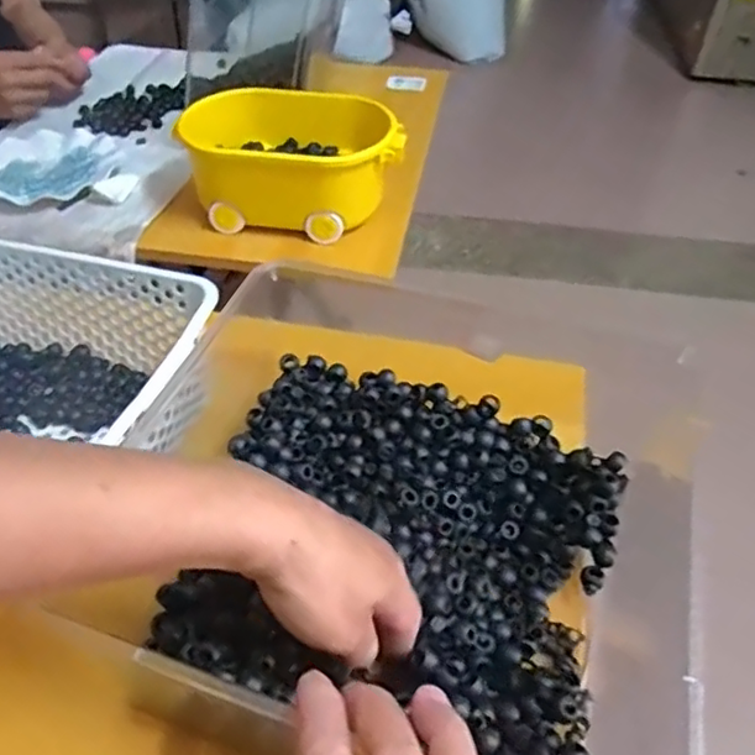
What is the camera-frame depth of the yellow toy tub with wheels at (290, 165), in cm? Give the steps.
Opposite edges: (173, 132), (404, 149)
True size parallel to the image plane ≈ 26.0 cm
Apparent size = √((404 - 173)² + (149 - 132)²) = 232 px
Focal length ≈ 730 px
Depth = focal length · true size / apparent size = 730 · 26.0 / 232 = 81.8 cm
